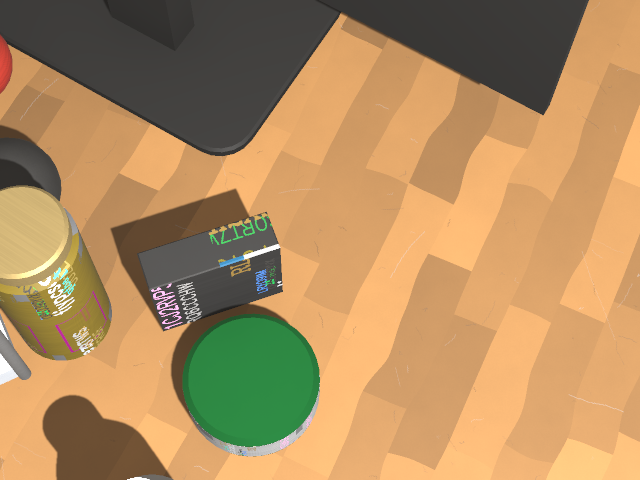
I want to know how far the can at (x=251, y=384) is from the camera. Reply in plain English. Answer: I'd estimate 73.4 cm.
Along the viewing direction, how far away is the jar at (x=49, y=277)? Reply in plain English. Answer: Somewhere near 65.7 cm.
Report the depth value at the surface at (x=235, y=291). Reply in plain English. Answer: Looks like 76.3 cm.
